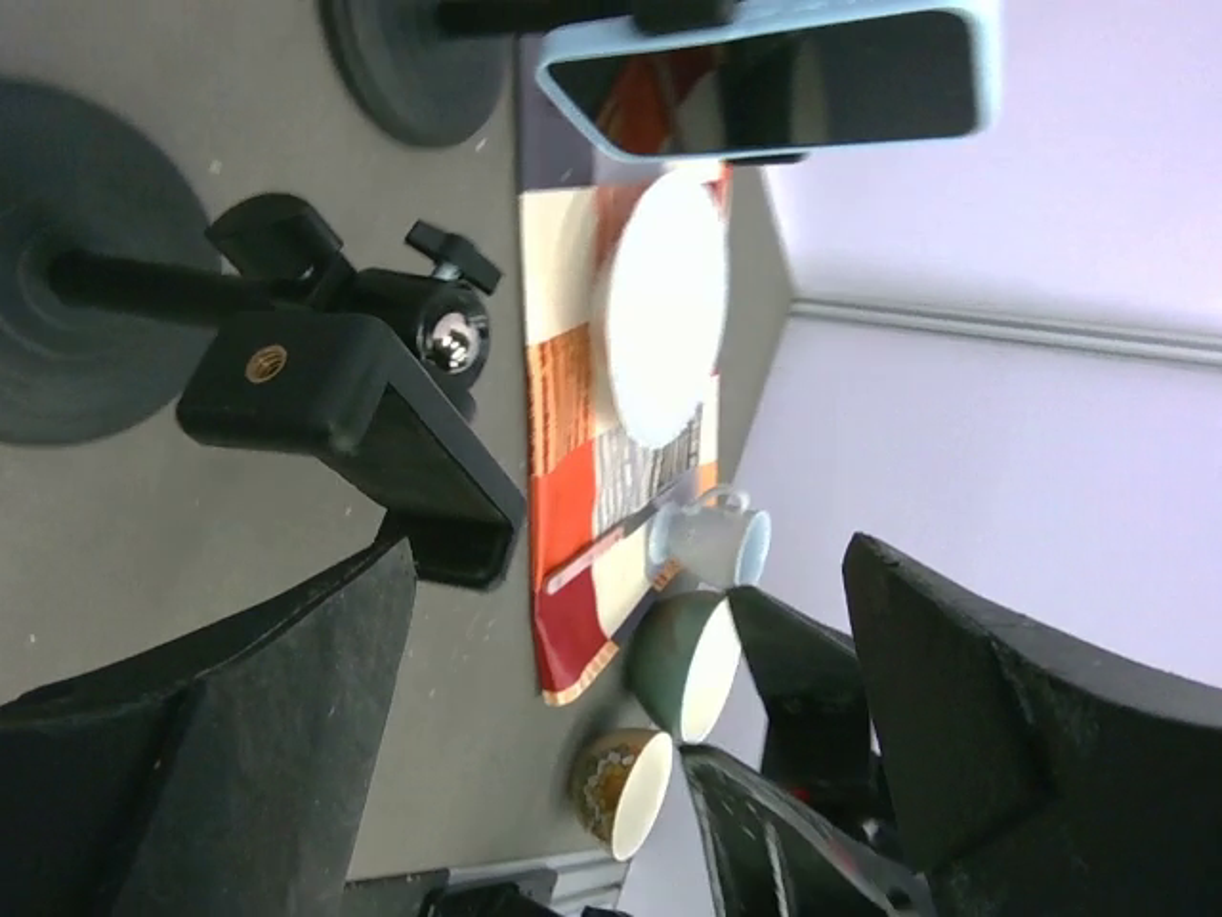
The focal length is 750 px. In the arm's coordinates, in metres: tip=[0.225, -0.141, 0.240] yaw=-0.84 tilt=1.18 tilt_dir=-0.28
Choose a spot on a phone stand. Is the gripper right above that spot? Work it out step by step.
Phone stand: at (422, 65)
Spot straight below the gripper: (448, 515)
Offset right in the image ≈ 0.181 m (as if seen from straight overhead; perspective puts the point's pixel left of the landing spot)
Offset up in the image ≈ 0.122 m
Image right, in the arm's axes = (cos(yaw), sin(yaw)) = (cos(-0.84), sin(-0.84)) = (0.667, -0.745)
Image up, in the arm's axes = (-sin(yaw), cos(yaw)) = (0.745, 0.667)
Move = offset right × image right + offset up × image up = 0.181 × (0.667, -0.745) + 0.122 × (0.745, 0.667) = (0.212, -0.053) m
Goal = tip + move = (0.225, -0.141) + (0.212, -0.053) = (0.437, -0.194) m
Distance to move = √(0.212² + (-0.053)²) = 0.219 m
Lined up (within 0.02 m)? 0.219 ≥ 0.02, so no
